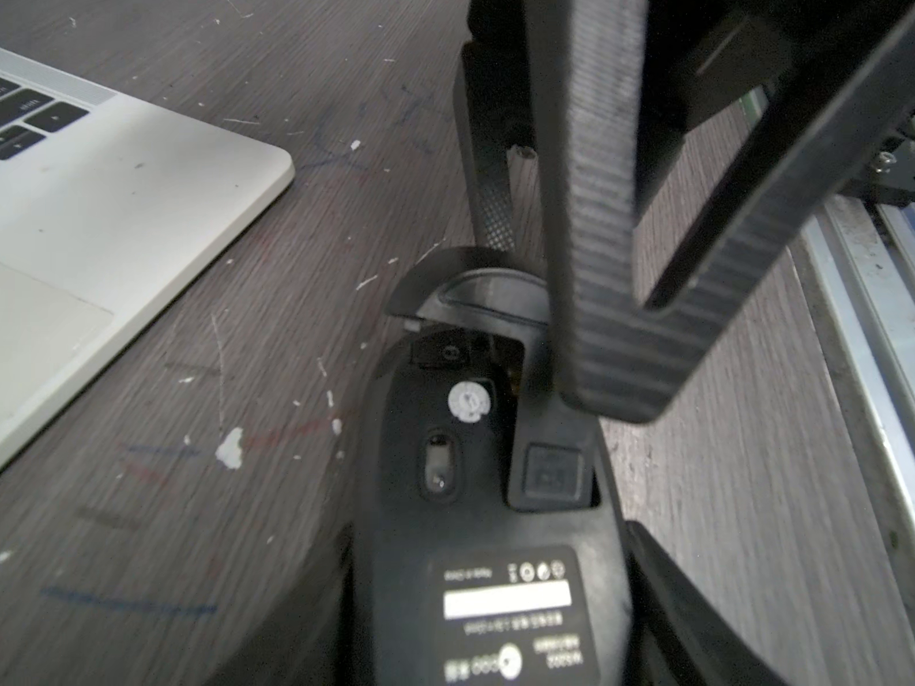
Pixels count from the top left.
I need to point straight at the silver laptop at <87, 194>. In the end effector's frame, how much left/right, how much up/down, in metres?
Left by 0.145 metres, then up by 0.065 metres.

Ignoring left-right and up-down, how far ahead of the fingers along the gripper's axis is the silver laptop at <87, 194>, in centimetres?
Approximately 8.4 centimetres.

